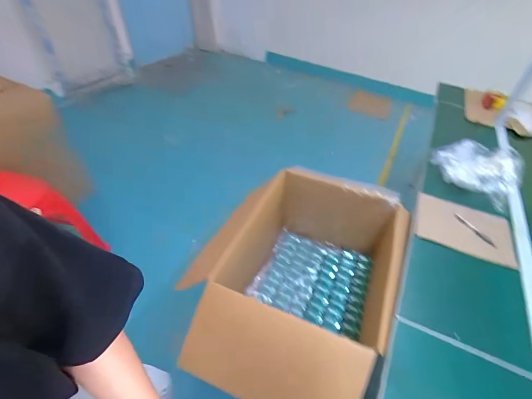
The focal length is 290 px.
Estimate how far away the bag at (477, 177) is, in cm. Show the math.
Edges: (443, 146), (518, 187)
True size ≈ 29.7 cm
Size in pixels = √((518 − 443)² + (187 − 146)²) = 85 px
Distance from the camera = focal length × true size ÷ size in pixels = 290 × 29.7 ÷ 85 = 101.3 cm
